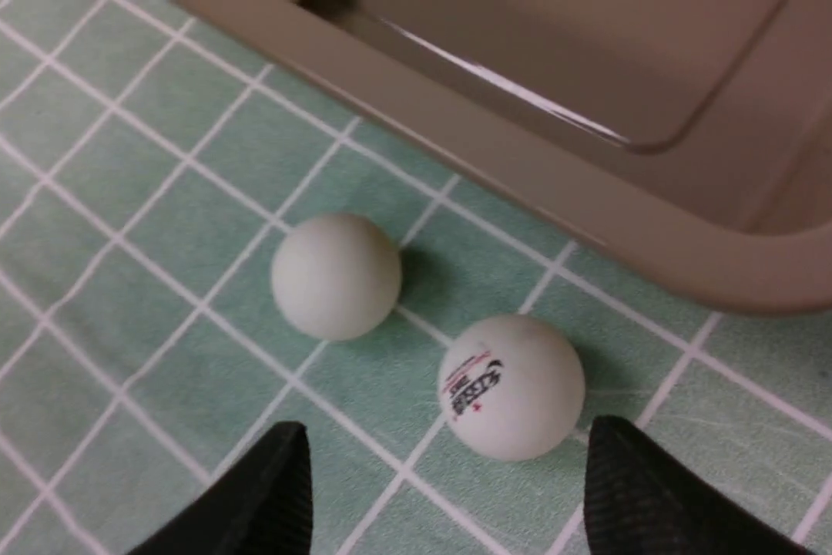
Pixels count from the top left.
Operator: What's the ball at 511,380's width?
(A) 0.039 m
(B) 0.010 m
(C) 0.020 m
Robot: (A) 0.039 m
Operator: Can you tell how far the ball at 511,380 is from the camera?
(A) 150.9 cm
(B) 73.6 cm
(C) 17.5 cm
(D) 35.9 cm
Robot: (C) 17.5 cm
